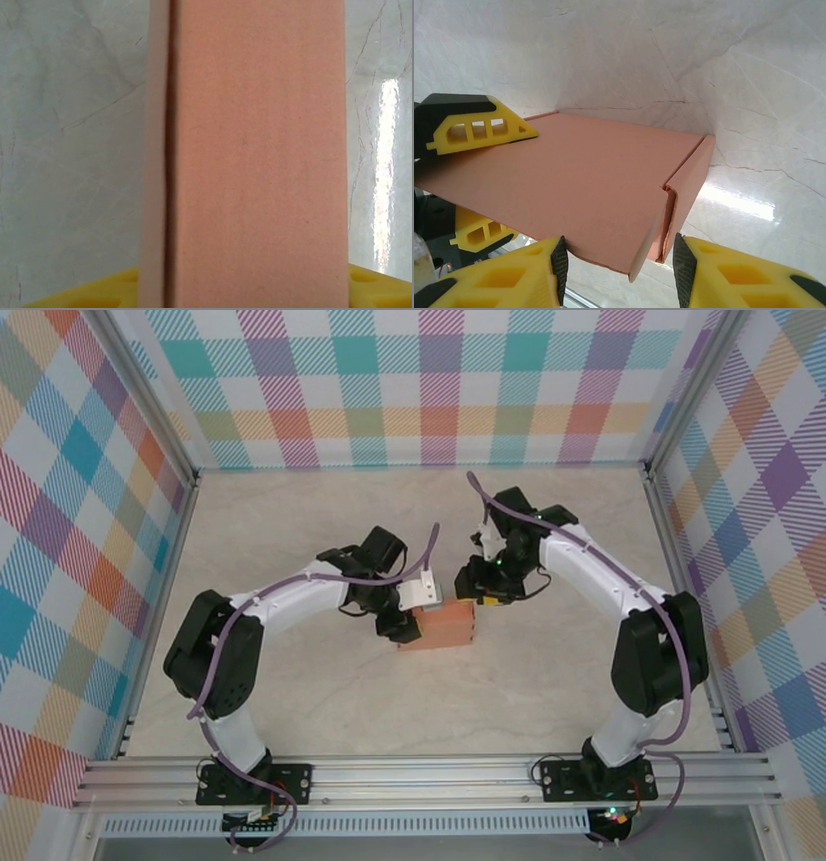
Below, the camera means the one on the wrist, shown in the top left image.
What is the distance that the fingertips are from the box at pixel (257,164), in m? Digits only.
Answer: 0.047
